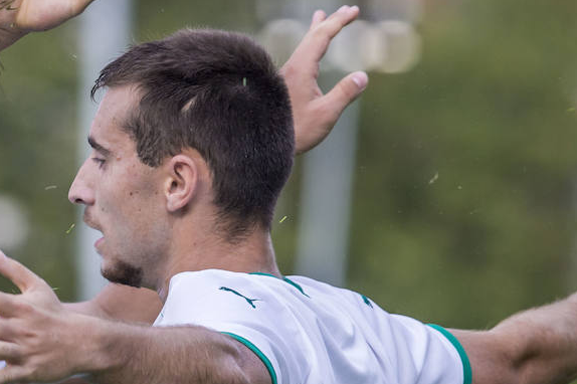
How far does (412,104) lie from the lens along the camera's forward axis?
37857 mm

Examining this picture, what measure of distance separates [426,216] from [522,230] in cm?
325

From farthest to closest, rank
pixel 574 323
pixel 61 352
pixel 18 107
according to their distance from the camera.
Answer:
pixel 18 107 → pixel 574 323 → pixel 61 352

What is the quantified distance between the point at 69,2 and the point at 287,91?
1552 millimetres

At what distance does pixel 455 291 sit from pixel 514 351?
2910cm

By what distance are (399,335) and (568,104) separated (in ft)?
100

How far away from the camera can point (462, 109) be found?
38.2 m

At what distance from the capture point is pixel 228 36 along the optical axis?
21.6 feet

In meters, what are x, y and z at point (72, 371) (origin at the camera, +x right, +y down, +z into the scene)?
(-0.31, 0.26, 4.86)

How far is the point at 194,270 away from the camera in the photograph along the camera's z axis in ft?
20.3

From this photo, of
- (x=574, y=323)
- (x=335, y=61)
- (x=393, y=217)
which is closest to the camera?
(x=574, y=323)

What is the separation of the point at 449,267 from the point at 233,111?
3070cm

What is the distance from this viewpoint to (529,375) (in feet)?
23.9

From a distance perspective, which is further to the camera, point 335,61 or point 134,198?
point 335,61

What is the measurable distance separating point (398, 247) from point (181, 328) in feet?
104

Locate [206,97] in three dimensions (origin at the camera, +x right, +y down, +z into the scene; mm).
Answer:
(-154, -178, 6259)

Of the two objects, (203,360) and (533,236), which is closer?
(203,360)

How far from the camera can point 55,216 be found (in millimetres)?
32058

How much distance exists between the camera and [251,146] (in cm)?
628

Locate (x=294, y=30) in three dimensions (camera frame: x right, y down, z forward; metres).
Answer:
(0.05, -1.49, 30.81)

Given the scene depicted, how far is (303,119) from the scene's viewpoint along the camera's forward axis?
304 inches

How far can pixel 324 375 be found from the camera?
5.89 metres
